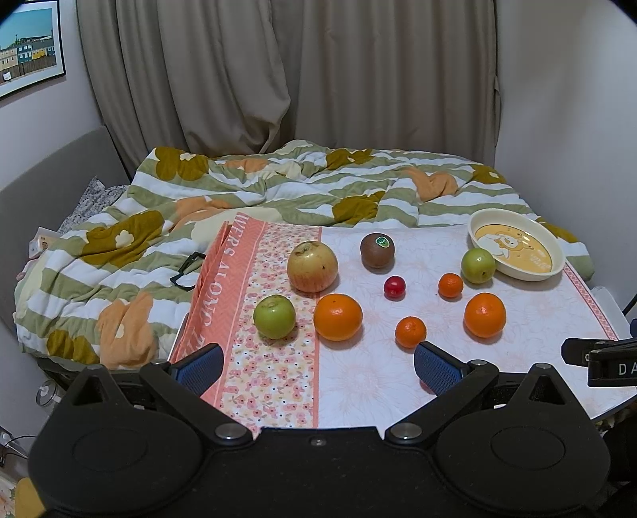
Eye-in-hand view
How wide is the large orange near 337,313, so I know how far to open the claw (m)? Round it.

The large orange near 337,313: about 0.06 m.

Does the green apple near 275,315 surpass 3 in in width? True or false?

False

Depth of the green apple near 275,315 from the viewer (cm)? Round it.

Its depth is about 34 cm.

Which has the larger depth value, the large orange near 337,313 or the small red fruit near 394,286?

The small red fruit lies farther out.

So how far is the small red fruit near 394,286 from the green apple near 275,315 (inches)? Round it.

It's about 6 in.

